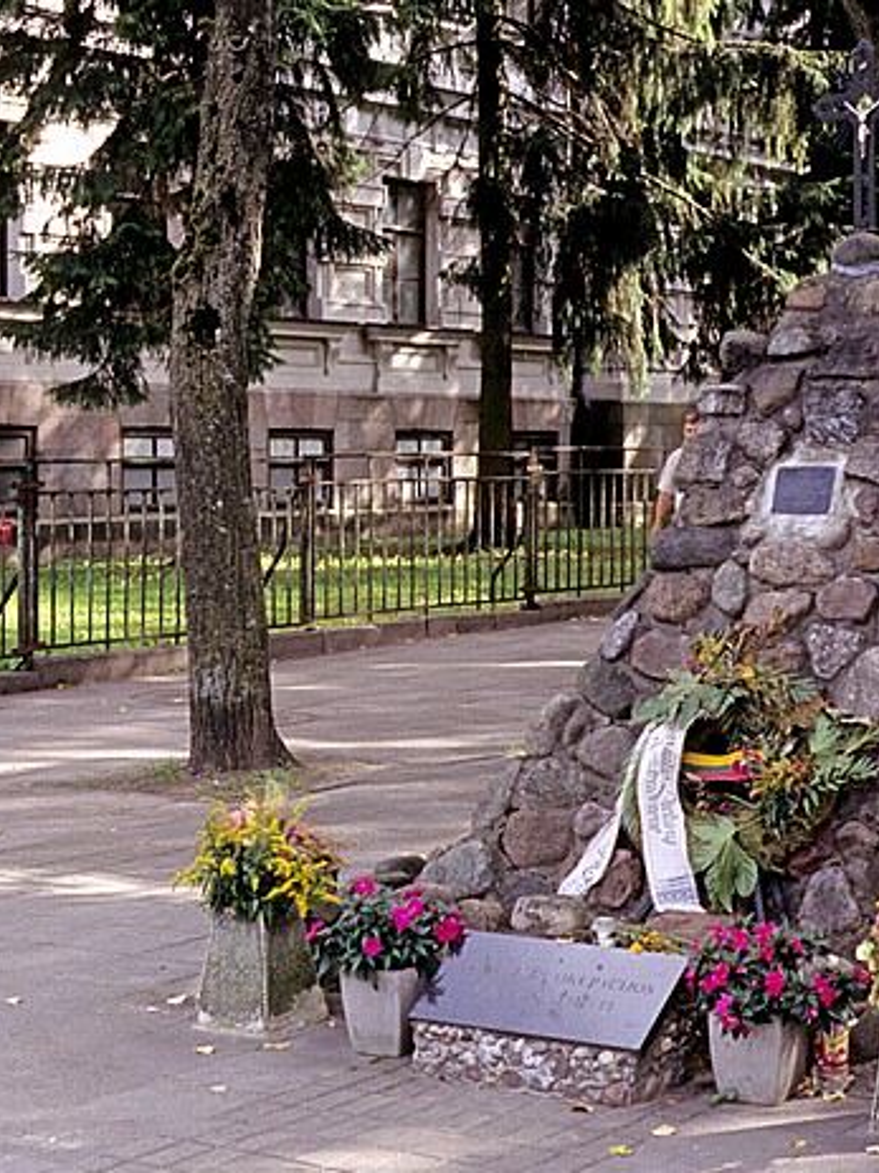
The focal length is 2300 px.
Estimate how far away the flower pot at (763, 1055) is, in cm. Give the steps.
Opposite edges: (710, 1061), (807, 1061)
Real size ≈ 30.4 cm
Size in pixels = 807 − 710 = 97 px
Distance = focal length × real size ÷ size in pixels = 2300 × 30.4 ÷ 97 = 720.8 cm
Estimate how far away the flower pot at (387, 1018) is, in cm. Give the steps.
Opposite edges: (382, 971), (381, 1058)
Real size ≈ 29.7 cm
Size in pixels = √((382 − 381)² + (1058 − 971)²) = 87 px
Distance = focal length × real size ÷ size in pixels = 2300 × 29.7 ÷ 87 = 785.2 cm
